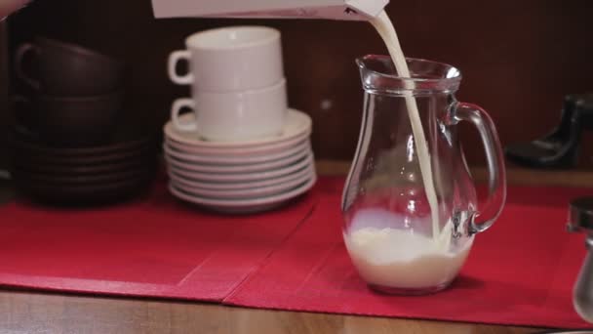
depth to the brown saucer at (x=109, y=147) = 1.58 m
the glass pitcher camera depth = 1.34 m
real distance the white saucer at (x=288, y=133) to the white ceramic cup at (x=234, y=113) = 0.06 m
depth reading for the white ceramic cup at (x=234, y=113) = 1.56 m
